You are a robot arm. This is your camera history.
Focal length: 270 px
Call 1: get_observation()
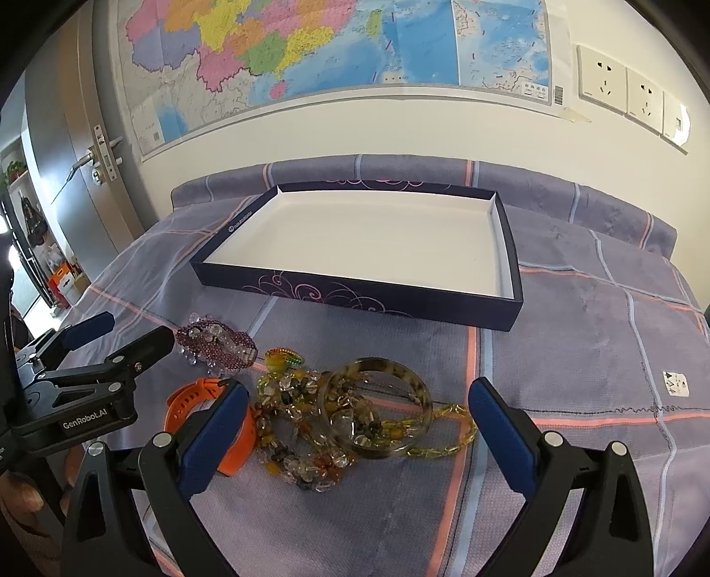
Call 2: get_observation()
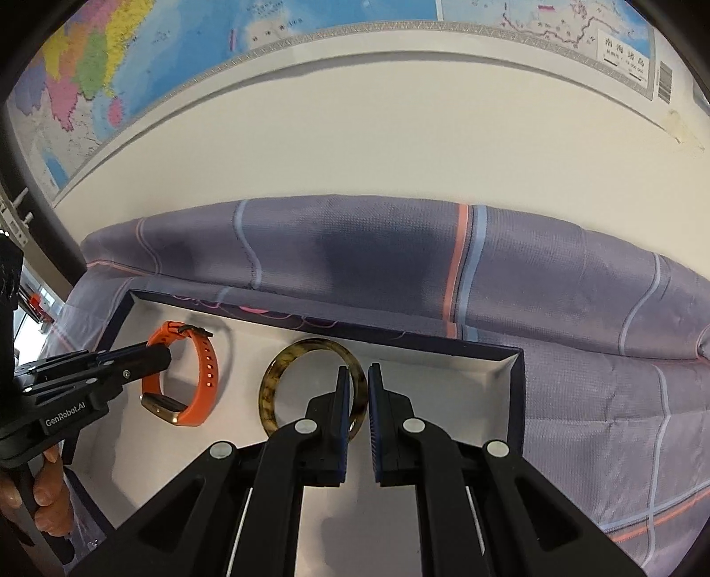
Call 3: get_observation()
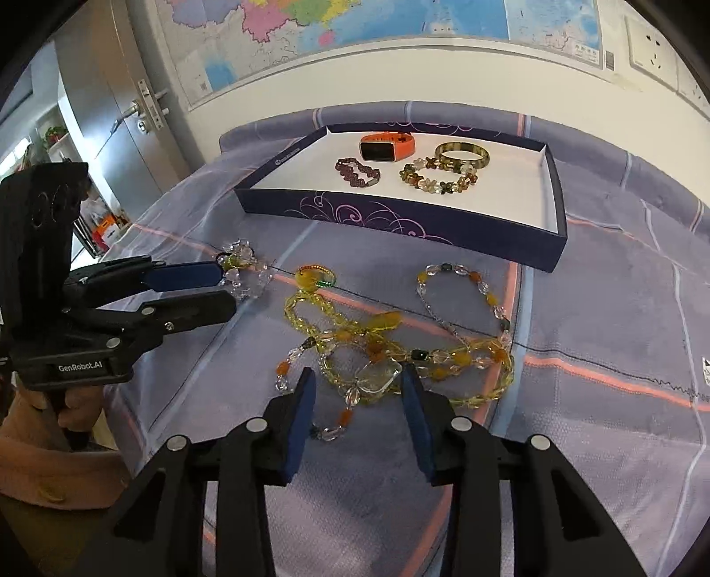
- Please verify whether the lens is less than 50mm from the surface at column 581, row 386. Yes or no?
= no
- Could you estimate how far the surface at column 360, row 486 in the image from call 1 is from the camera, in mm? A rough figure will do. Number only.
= 118
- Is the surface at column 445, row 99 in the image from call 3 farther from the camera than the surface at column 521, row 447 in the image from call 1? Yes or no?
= yes
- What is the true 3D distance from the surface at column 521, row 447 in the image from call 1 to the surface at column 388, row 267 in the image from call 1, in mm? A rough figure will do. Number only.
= 190
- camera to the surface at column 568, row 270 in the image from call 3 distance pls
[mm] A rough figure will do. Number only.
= 145
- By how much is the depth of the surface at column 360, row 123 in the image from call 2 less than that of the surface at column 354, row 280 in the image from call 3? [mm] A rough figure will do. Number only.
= 43
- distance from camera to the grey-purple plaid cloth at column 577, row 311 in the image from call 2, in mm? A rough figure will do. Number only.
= 155
